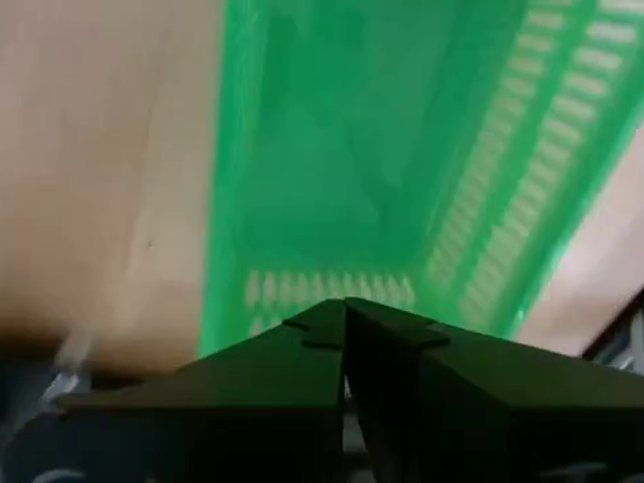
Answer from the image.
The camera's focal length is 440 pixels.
Question: What's the range from the camera to the surface at (x=397, y=98) (centimeters)? Leave out the unit.
Answer: 16.4

Question: I need to know which is nearer the camera, the surface at (x=303, y=36) or the surface at (x=564, y=74).
Answer: surface at (x=303, y=36)

Question: Is the separation between the surface at (x=8, y=259) and the camera under 30 centimeters? (Y/N)
Answer: Y

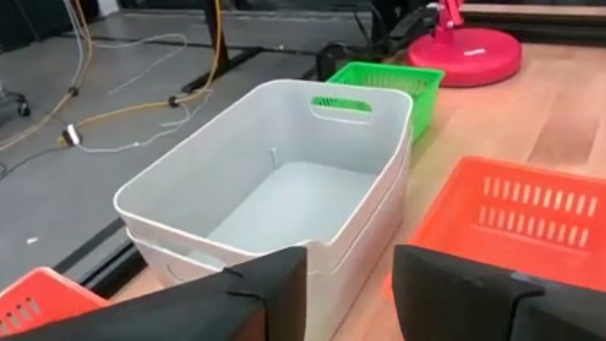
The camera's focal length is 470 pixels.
Question: What's the range from the camera to the surface at (x=25, y=113) (centimeters)? Leave out the unit.
Answer: 301.8

Question: I need to know which is nearer the camera, the surface at (x=9, y=110) or the surface at (x=333, y=308).
Answer: surface at (x=333, y=308)

Question: Is the separation between the surface at (x=265, y=39) and the camera under 200 centimeters? (Y/N)
Answer: N

